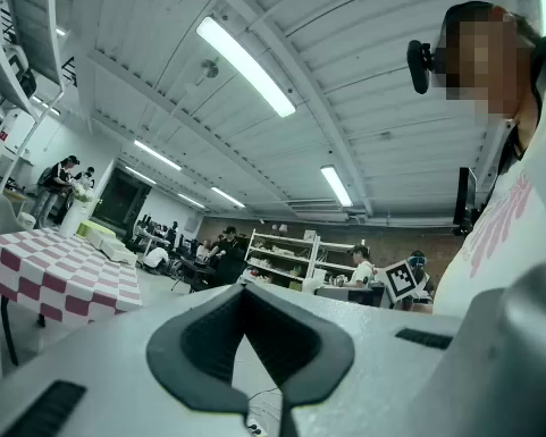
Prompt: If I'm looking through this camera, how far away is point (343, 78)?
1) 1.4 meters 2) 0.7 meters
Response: 1

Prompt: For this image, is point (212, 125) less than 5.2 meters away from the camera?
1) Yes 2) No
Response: 1

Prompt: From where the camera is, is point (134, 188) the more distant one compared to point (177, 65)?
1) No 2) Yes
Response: 2

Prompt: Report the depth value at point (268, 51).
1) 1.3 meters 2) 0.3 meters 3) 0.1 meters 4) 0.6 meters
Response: 1

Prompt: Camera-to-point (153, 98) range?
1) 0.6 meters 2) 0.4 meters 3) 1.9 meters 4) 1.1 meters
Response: 3

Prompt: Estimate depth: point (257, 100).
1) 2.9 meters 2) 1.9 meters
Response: 2

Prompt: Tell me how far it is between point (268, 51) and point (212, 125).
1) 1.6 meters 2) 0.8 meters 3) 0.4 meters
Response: 1

